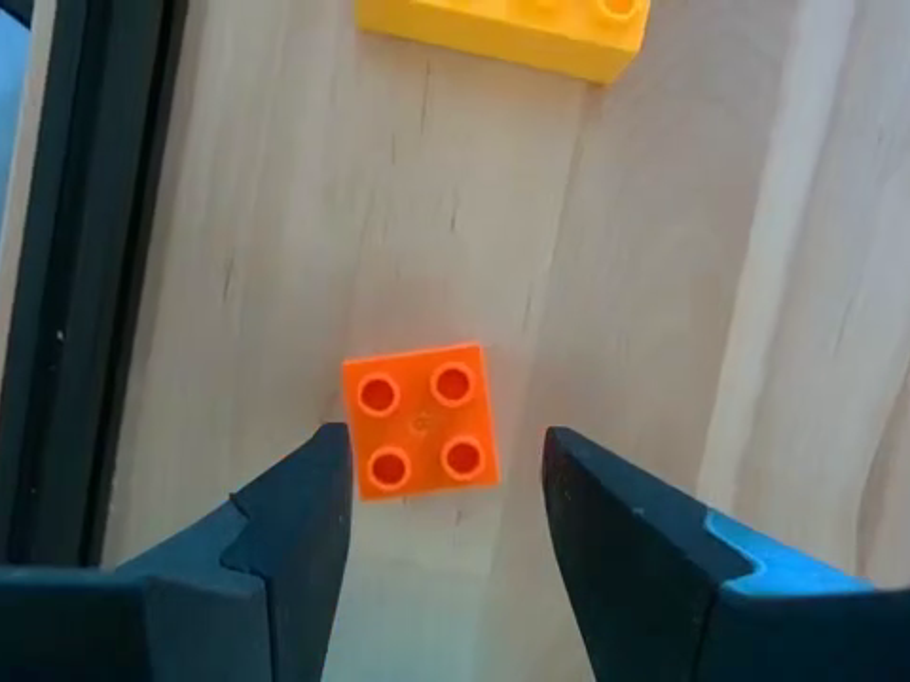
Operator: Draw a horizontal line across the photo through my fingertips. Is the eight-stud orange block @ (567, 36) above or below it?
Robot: above
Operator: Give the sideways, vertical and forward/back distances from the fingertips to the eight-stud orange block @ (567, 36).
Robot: 1.1 in to the right, 2.9 in up and 2.1 in forward
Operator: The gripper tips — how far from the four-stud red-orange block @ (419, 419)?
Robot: 1.2 in
